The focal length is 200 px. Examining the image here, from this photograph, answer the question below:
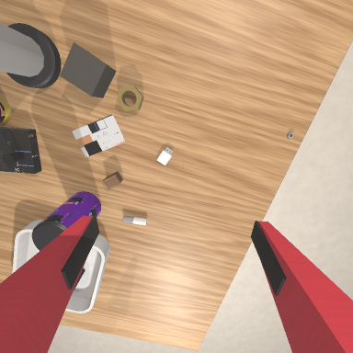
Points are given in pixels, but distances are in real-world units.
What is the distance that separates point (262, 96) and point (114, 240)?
0.425m

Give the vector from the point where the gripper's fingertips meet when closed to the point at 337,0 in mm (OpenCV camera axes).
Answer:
(251, -300, 205)

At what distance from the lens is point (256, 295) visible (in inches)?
56.97

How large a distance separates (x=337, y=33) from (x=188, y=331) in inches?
29.15

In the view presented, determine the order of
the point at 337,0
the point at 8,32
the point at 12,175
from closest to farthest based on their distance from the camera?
the point at 8,32 → the point at 337,0 → the point at 12,175

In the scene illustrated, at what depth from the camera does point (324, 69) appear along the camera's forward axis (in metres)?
0.335

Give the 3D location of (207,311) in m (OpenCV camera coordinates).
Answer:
(0.081, 0.358, 0.521)

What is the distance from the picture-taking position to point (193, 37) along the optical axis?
319 mm

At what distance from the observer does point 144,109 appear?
14.00 inches

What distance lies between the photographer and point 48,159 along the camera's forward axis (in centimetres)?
38.5

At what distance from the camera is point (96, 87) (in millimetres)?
300

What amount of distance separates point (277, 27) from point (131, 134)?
11.89 inches

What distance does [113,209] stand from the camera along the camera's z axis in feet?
1.384

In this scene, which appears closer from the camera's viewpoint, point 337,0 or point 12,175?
point 337,0

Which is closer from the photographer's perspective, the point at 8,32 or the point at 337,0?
the point at 8,32

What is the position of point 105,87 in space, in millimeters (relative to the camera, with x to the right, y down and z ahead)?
(-121, -151, 331)

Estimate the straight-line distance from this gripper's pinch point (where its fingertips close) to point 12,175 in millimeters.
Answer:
446

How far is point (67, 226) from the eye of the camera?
0.987 ft

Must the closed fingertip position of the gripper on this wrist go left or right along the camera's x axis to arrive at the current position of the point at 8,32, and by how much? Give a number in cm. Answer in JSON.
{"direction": "left", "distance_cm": 21.2}

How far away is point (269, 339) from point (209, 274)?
1715 mm

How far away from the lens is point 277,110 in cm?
35.7

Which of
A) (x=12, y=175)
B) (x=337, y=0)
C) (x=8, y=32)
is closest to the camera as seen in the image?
(x=8, y=32)

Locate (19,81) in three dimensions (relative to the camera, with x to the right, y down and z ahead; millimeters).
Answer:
(-258, -157, 322)

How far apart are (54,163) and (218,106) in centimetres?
33.4

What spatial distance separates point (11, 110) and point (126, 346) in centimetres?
198.7
